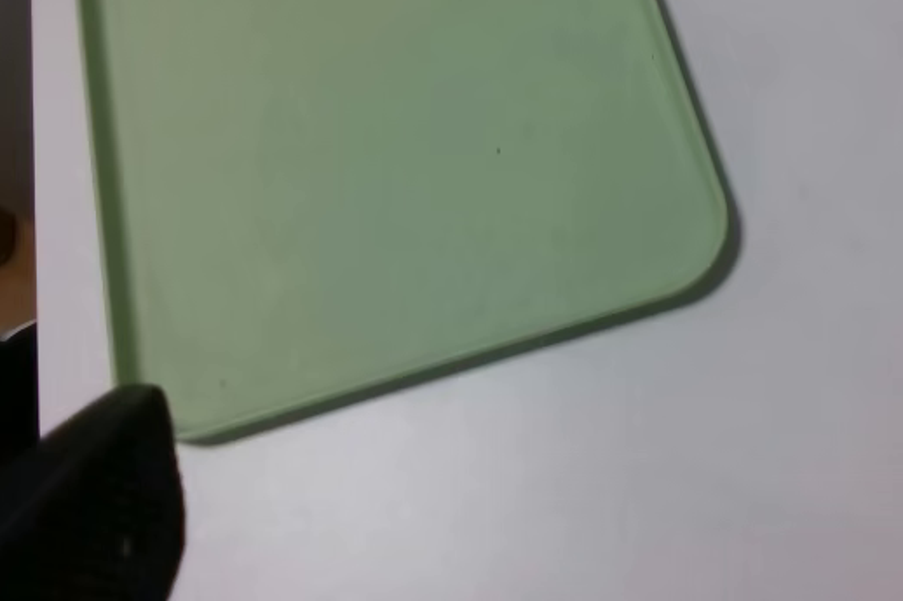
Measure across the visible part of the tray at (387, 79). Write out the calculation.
Actual size ~ 27.8 cm
Edges: (87, 111), (674, 50)
Size in the image = sqrt((674 - 87)**2 + (111 - 50)**2) = 590 px
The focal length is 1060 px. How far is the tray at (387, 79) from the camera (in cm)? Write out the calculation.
Distance from the camera = focal length * actual size / size in the image = 1060 * 27.8 / 590 = 49.9 cm
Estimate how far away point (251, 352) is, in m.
0.454
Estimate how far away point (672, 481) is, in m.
0.404
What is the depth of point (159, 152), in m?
0.498
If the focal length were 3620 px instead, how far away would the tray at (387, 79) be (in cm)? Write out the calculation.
Distance from the camera = focal length * actual size / size in the image = 3620 * 27.8 / 590 = 170.6 cm
